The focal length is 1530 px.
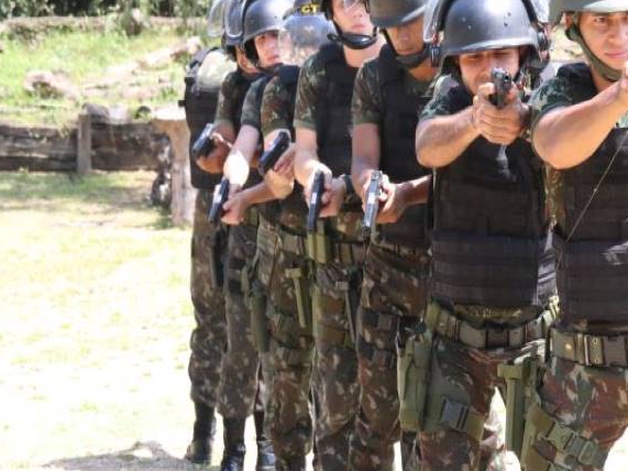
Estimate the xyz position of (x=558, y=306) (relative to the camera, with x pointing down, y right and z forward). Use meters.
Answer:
(0.21, 0.73, 4.55)

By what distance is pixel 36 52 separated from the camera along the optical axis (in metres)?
31.0

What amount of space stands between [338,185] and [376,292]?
0.41 meters

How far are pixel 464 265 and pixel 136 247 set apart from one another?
11.1 m

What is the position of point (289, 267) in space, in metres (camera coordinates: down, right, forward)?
(0.14, -0.10, 6.40)

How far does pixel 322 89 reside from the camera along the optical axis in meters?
5.79

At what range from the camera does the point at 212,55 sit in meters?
7.90

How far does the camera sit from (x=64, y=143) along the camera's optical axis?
75.0 ft

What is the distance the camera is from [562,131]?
3819mm

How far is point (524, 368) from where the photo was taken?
437cm

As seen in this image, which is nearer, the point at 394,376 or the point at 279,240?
the point at 394,376

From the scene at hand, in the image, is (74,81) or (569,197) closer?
(569,197)

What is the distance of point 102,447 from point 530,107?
16.0 ft

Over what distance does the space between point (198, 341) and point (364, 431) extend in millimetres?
2574

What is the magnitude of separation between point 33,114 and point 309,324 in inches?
792

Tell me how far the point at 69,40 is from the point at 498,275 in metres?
27.8

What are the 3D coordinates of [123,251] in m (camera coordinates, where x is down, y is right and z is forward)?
(0.16, -1.90, 15.27)

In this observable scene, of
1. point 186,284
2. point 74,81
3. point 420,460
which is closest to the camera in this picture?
point 420,460

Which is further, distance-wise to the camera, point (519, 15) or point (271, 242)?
point (271, 242)

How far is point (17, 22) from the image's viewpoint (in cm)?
3229

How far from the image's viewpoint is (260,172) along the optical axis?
20.5ft

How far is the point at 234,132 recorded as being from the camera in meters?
7.08

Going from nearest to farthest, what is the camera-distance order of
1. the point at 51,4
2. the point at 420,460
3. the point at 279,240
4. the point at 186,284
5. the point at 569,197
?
1. the point at 569,197
2. the point at 420,460
3. the point at 279,240
4. the point at 186,284
5. the point at 51,4
